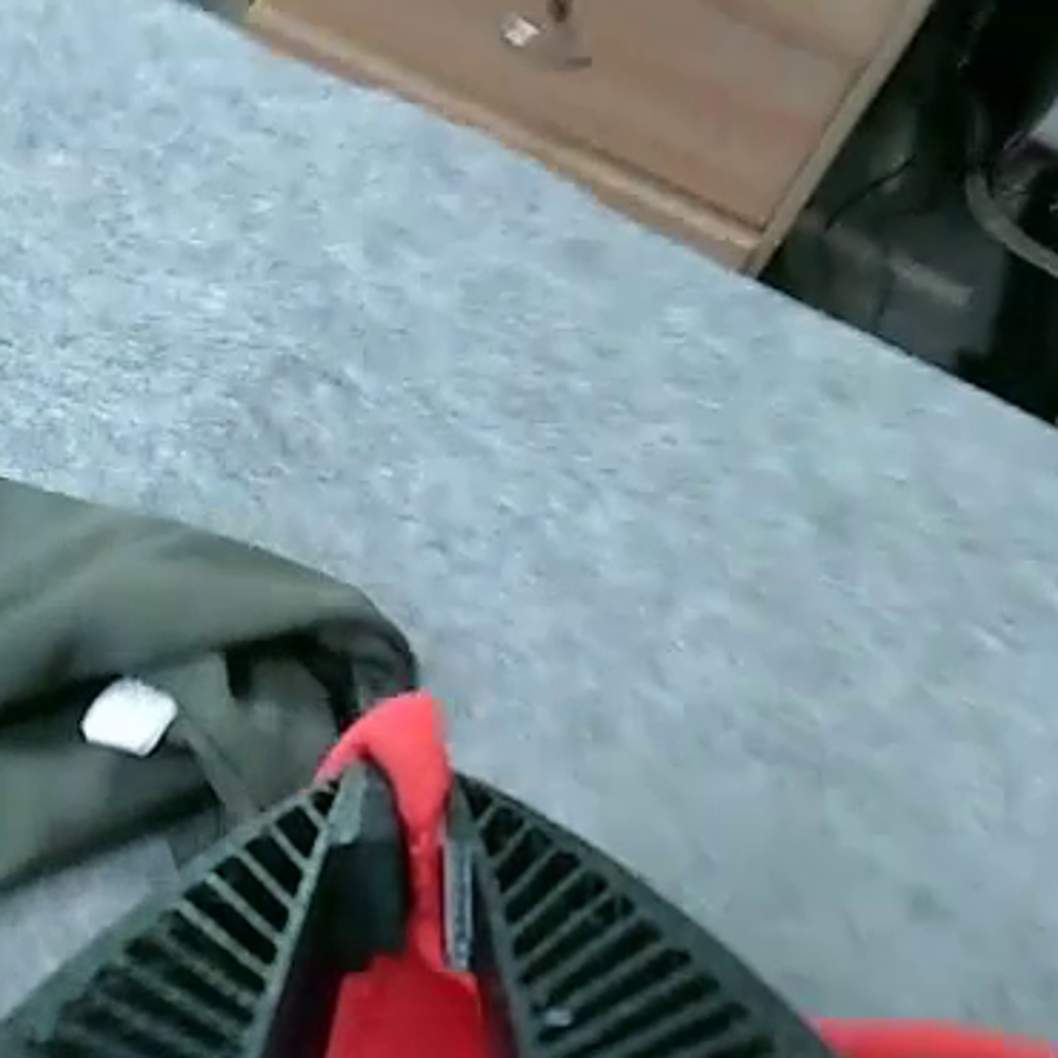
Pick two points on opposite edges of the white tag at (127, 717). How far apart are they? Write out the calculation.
Real size ≈ 1.3 cm
Edge pixels: (113, 747), (145, 683)
Size in the image = √((145 - 113)² + (747 - 683)²) = 72 px
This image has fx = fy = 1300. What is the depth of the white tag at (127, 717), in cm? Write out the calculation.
Depth = focal length × real size / size in the image = 1300 × 1.3 / 72 = 23.5 cm
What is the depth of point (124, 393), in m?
0.315
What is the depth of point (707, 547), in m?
0.319
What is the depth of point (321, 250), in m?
0.346
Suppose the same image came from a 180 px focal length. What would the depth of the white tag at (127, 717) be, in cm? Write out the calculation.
Depth = focal length × real size / size in the image = 180 × 1.3 / 72 = 3.2 cm
